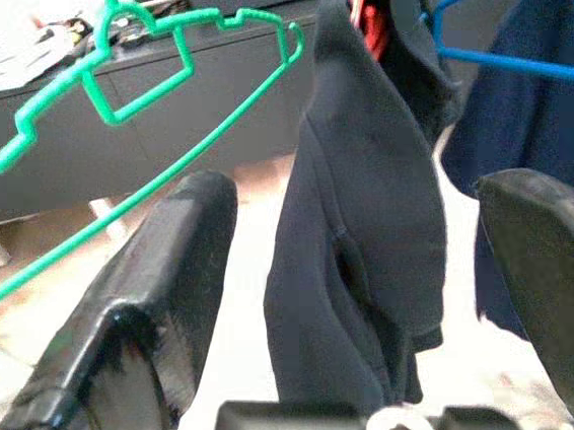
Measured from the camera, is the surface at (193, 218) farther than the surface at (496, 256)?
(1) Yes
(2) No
(2)
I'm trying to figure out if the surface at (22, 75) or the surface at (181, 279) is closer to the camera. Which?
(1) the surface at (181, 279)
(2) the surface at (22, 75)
(1)
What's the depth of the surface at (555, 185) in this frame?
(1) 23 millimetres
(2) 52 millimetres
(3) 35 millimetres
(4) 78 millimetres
(4)
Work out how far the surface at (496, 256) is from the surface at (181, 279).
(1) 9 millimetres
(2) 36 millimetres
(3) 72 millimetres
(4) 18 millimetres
(3)
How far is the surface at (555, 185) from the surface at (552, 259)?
15 millimetres.
